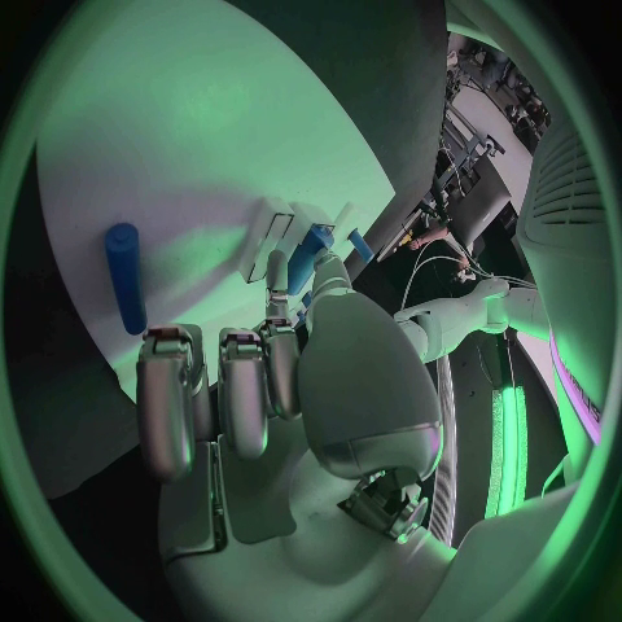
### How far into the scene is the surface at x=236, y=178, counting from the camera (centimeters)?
7.6

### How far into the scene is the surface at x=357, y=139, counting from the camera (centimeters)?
10.9

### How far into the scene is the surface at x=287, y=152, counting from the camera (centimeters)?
8.4

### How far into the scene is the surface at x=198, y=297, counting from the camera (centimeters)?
11.9

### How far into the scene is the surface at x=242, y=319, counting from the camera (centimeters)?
20.7

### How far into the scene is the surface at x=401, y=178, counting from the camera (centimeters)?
23.7

